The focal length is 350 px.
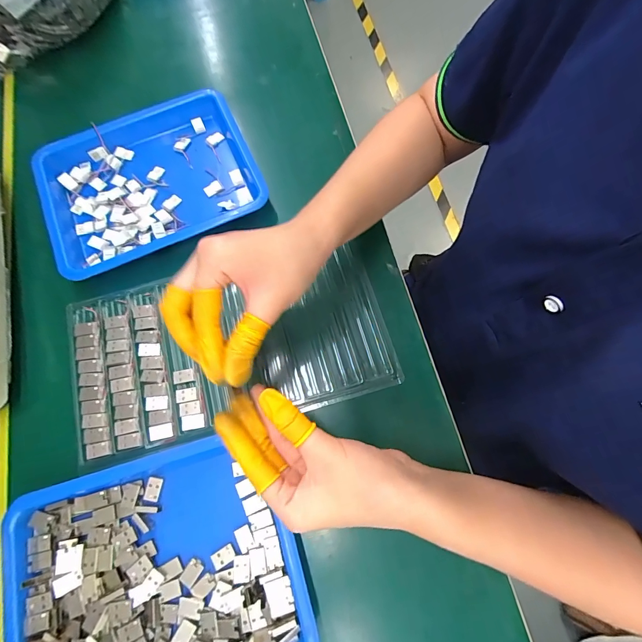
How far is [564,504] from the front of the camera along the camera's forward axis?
253mm

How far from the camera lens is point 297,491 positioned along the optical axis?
0.222 metres

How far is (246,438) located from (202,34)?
514mm

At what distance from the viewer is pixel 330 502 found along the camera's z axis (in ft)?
0.695

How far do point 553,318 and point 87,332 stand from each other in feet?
1.252

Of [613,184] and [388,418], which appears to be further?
[388,418]

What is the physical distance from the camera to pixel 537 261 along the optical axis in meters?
0.203

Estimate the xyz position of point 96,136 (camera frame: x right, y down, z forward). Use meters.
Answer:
(-0.247, -0.203, 0.387)

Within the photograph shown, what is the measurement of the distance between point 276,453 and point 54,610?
20.4cm

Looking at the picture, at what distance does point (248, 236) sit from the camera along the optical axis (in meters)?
0.225

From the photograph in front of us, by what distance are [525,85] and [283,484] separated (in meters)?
0.303

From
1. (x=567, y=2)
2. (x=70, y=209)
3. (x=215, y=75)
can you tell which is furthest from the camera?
(x=215, y=75)

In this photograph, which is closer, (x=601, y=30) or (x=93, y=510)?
(x=601, y=30)

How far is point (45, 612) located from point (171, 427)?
0.150 meters

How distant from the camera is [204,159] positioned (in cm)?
39.8

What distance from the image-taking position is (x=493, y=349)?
246 millimetres

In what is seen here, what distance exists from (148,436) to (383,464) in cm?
21.0

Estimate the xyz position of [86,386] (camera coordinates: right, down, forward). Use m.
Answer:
(-0.214, 0.060, 0.322)

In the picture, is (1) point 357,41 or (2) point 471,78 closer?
(2) point 471,78

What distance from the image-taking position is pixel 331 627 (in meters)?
0.273

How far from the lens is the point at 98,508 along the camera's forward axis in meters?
0.286

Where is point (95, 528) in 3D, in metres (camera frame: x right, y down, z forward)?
(-0.182, 0.168, 0.284)

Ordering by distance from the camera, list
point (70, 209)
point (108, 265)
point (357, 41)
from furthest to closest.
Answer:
point (357, 41) → point (70, 209) → point (108, 265)
